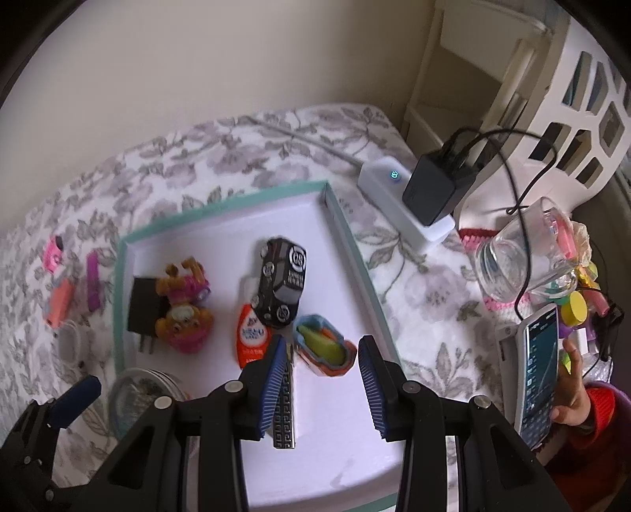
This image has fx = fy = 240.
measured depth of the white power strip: 23.5 cm
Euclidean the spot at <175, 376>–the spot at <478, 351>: 28.6 cm
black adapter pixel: <433, 189>
